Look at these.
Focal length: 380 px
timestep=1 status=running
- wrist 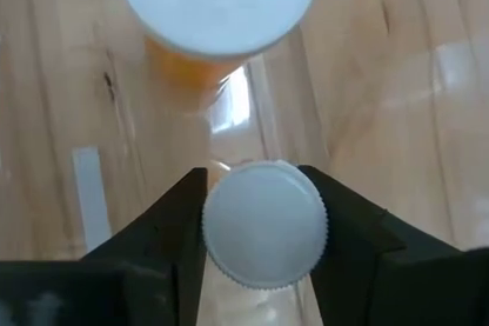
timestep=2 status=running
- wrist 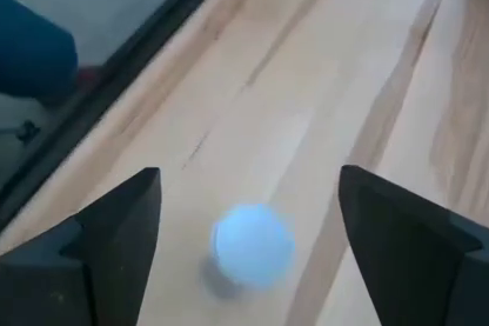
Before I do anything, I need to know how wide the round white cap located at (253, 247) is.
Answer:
1.0 inches
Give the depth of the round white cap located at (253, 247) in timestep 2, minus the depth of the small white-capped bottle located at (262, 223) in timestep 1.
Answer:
1.5 inches
